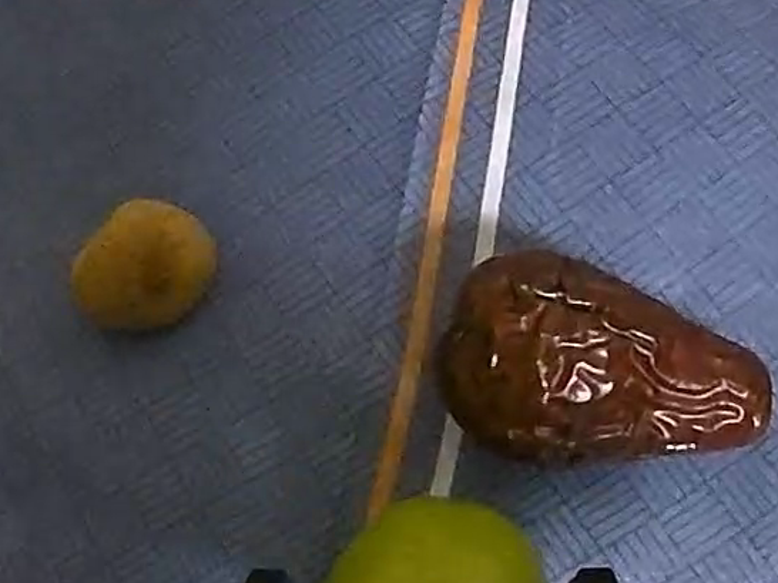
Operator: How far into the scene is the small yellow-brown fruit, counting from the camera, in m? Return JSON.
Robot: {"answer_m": 0.151}
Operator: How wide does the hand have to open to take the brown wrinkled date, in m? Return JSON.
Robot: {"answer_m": 0.029}
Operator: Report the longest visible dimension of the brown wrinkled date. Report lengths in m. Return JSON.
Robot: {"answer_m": 0.053}
